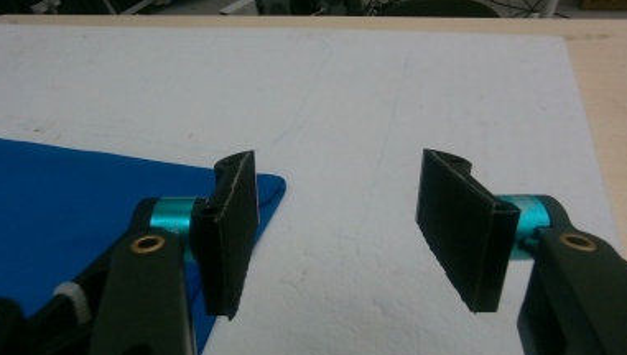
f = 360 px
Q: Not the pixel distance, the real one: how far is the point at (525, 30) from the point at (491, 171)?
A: 19.4 cm
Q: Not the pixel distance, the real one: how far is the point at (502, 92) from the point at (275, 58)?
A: 20.0 cm
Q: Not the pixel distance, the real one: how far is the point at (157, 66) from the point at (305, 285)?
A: 30.1 cm
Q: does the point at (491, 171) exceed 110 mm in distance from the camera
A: yes
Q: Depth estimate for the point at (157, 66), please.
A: 36.8 cm
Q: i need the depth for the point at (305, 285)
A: 17.8 cm
